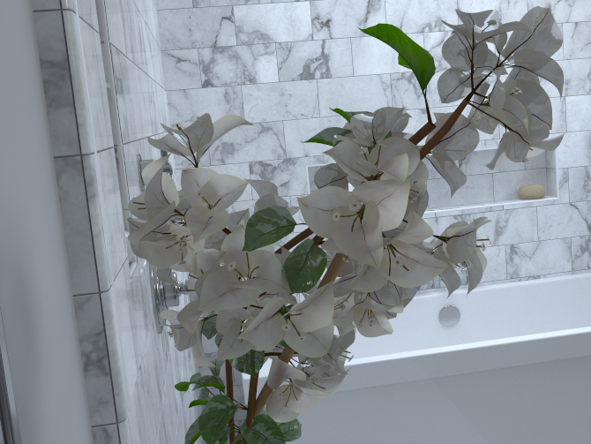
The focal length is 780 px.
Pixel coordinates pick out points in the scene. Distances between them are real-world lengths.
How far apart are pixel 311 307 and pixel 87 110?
52 centimetres

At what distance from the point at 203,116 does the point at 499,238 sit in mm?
4587

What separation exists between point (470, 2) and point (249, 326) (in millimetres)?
5280

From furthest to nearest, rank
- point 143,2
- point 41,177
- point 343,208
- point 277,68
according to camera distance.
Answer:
point 277,68, point 143,2, point 41,177, point 343,208

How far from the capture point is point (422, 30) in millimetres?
5466

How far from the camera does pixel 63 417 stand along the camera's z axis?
806mm

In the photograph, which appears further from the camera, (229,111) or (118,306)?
(229,111)

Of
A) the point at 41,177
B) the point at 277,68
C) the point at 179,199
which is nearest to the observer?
the point at 179,199

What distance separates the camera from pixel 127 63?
179 inches

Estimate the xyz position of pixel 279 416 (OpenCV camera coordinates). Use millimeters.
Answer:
(-13, 154, 623)

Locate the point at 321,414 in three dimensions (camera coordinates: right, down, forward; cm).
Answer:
(14, 104, 424)

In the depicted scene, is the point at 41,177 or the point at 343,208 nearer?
the point at 343,208

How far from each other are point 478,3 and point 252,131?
1815mm

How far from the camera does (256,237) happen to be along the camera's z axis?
55 cm

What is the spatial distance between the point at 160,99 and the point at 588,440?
3384 mm

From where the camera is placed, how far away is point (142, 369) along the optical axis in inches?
148

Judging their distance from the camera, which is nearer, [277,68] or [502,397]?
[502,397]

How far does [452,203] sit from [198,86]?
2031 mm

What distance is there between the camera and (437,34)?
543 centimetres

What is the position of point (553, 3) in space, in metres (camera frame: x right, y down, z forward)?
(1.77, -1.50, 5.28)

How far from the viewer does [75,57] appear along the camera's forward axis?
2.96ft

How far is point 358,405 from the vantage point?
4.18 m

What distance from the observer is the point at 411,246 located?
0.50 m
